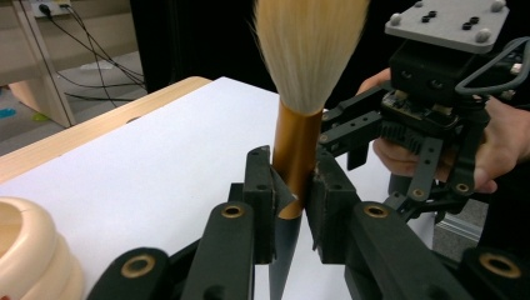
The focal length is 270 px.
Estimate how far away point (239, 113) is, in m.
0.540
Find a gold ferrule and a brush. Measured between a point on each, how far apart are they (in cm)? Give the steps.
Gold ferrule: at (296, 126), depth ≈ 8.4 cm
Brush: at (308, 29), depth ≈ 6.5 cm
Difference across the image ≈ 2.2 cm
Depth difference = 8.4 - 6.5 = 1.9 cm
Straight-line distance = sqrt(difference across the image^2 + depth difference^2) = sqrt(2.2^2 + 1.9^2) = 2.9 cm
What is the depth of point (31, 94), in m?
1.587
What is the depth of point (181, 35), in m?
1.335
